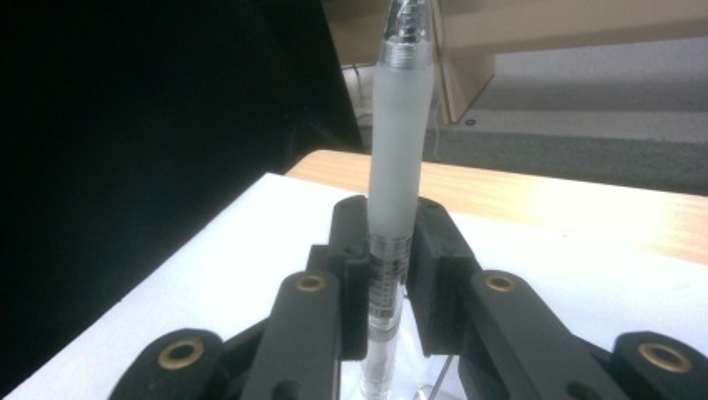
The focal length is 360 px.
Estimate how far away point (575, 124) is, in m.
1.511
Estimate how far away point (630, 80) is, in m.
1.634
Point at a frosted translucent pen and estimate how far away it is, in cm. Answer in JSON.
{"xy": [404, 67], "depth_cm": 6.3}
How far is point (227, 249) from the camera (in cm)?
42.5
